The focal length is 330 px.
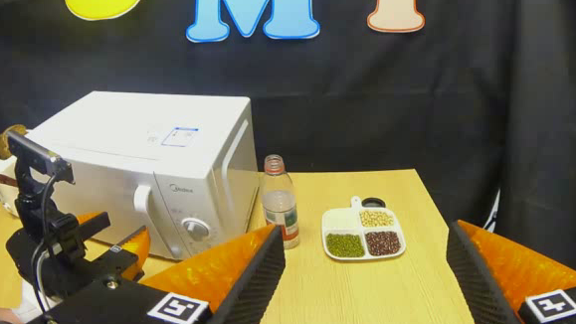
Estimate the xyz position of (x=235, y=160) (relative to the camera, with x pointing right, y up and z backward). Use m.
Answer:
(-0.096, 0.000, -0.580)

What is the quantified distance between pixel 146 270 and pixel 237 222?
22.1cm

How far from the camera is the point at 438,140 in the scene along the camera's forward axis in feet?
3.022

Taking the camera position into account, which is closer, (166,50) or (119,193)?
(119,193)

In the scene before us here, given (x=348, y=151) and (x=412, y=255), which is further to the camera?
(x=348, y=151)

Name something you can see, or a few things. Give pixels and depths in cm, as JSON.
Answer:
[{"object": "microwave", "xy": [162, 160], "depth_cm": 46.5}, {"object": "plastic bottle", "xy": [280, 210], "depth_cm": 55.5}]

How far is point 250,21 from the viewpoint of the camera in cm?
75.9

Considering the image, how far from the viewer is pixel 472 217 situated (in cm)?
104.1

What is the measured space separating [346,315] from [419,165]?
0.662 meters

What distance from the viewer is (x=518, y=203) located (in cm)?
74.3

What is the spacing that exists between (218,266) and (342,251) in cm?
50.3

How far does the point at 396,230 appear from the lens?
2.027 feet

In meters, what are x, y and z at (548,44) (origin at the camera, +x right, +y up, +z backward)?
(0.640, 0.307, -0.548)

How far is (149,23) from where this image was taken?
0.757 meters

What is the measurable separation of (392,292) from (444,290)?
9.2cm

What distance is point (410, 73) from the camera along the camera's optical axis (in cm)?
81.8

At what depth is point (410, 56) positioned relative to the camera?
0.792 metres

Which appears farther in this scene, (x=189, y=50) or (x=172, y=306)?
(x=189, y=50)
